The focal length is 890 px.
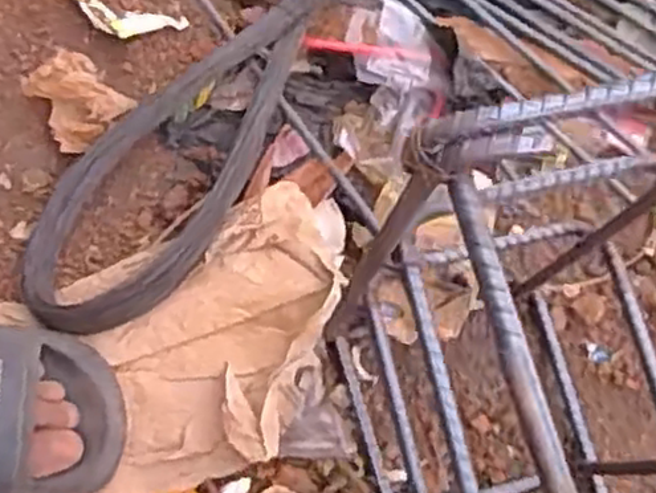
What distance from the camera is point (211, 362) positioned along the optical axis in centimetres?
63.1

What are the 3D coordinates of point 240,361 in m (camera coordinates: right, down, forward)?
(-0.062, 0.081, 0.632)

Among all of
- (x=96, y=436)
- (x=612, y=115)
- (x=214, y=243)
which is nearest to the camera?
(x=96, y=436)

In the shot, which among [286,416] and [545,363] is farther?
[545,363]

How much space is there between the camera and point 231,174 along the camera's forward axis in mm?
669

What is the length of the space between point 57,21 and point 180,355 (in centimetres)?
31.3

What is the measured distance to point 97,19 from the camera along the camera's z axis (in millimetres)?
714

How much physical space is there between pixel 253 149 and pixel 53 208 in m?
0.160

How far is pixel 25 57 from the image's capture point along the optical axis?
2.393 ft

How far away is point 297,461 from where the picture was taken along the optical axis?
628 mm

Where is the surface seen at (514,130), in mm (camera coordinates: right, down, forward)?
(60, -38, 291)

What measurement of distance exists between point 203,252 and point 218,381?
0.095 meters

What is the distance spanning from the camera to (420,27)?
705 mm

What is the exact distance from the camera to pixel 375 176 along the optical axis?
0.717 metres

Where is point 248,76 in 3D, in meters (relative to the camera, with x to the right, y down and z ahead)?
(-0.064, -0.137, 0.704)

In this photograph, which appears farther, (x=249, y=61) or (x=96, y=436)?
(x=249, y=61)

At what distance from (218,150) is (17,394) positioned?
0.248 metres

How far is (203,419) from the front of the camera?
0.609 metres

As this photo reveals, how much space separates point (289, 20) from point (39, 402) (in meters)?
0.344

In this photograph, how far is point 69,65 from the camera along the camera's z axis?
2.256 feet

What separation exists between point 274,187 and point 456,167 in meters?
0.381

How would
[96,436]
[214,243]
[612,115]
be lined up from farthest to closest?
[612,115], [214,243], [96,436]

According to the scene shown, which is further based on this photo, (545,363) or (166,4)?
(166,4)
